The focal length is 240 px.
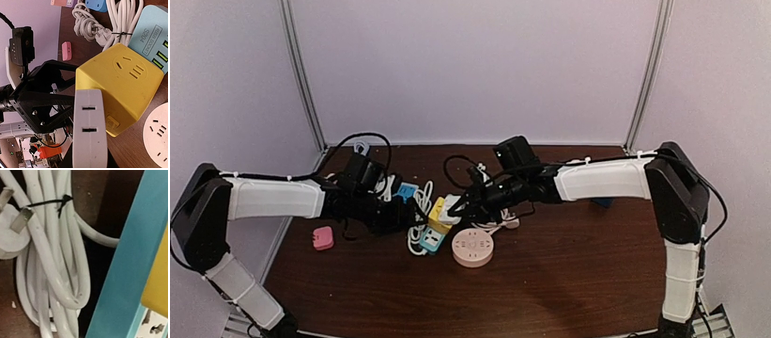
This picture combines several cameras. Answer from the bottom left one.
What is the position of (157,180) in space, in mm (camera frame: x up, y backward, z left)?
(43, -126, -41)

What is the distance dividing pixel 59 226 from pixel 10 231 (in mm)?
28

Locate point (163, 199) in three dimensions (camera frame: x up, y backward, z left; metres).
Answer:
(0.030, -0.122, -0.043)

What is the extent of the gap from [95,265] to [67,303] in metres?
0.058

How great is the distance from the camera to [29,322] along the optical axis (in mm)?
154

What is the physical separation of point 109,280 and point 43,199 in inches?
2.34

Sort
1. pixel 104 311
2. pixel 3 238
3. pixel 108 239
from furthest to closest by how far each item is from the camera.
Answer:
1. pixel 108 239
2. pixel 104 311
3. pixel 3 238

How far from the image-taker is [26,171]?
4.65 inches

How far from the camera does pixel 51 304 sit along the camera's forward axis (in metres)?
0.132

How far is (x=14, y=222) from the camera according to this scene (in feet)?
0.381

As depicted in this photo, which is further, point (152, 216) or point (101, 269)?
point (101, 269)

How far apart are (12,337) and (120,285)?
82 millimetres

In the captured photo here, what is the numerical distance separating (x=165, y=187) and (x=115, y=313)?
0.253 ft

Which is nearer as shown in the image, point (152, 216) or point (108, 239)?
point (152, 216)

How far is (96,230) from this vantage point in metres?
0.173

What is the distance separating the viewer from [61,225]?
13.2 cm

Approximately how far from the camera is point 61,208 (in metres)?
0.130

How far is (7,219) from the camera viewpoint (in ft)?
0.387

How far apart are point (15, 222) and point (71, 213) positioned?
0.036 meters

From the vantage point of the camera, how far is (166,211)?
4.70 inches

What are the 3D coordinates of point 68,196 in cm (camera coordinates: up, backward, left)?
(3.3, -13.3, 1.0)

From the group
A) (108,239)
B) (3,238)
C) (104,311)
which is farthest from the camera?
(108,239)
